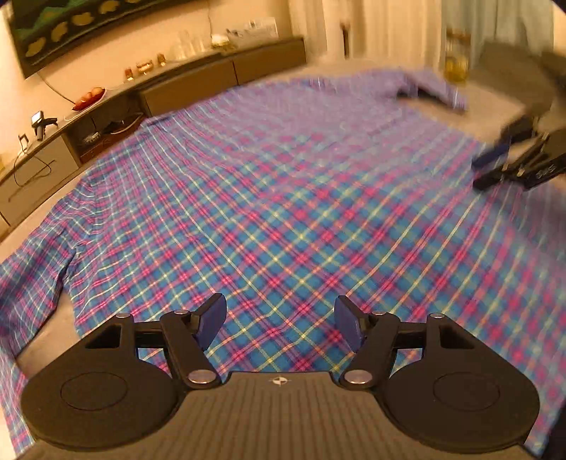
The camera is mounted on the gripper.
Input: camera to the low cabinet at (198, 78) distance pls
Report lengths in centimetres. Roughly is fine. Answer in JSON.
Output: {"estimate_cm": 120}
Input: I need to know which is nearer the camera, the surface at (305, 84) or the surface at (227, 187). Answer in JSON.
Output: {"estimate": "surface at (227, 187)"}
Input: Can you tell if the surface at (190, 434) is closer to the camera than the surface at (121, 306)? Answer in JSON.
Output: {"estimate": true}
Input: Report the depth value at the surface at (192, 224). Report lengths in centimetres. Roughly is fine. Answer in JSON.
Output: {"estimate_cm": 22}
